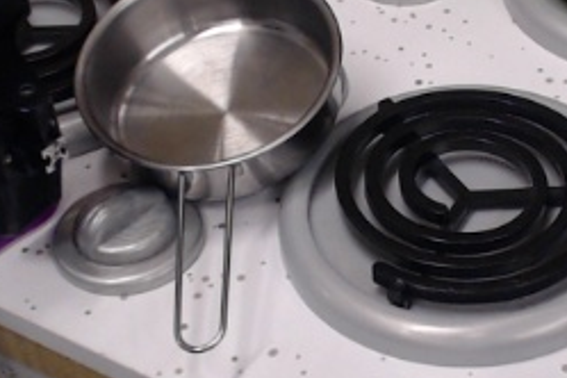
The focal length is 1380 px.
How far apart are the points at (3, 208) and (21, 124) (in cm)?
3.5
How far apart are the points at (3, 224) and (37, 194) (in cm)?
1.6
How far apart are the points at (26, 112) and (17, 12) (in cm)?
4.8
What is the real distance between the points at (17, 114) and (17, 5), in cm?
4.1
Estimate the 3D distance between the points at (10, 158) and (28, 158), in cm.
0.6
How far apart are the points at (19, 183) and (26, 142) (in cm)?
1.7
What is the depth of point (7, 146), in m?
0.445
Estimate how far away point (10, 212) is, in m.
0.465
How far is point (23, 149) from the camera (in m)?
0.449
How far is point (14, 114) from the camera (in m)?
0.445
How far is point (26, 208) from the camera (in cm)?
47.9
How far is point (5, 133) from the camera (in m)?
0.443
